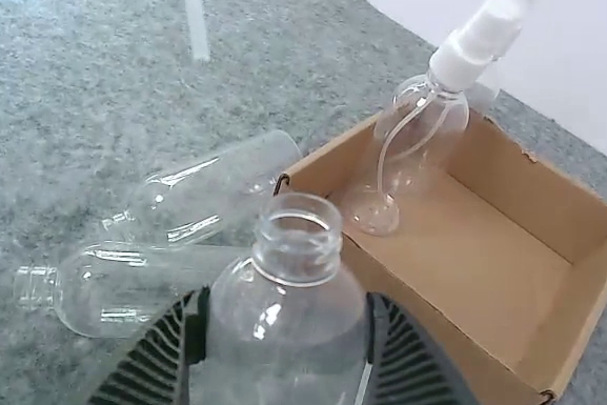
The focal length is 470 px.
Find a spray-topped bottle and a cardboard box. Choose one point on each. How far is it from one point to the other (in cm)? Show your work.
Spray-topped bottle: pixel (418, 132), depth ~ 24.3 cm
Cardboard box: pixel (504, 259), depth ~ 31.0 cm
Gap in the image plane ~ 10.3 cm
Depth gap = 31.0 - 24.3 = 6.7 cm
Straight-line distance = sqrt(gap in the image plane**2 + depth gap**2) = sqrt(10.3**2 + 6.7**2) = 12.3 cm
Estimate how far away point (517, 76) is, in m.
0.448
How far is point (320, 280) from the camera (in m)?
0.108
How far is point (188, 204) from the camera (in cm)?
27.8
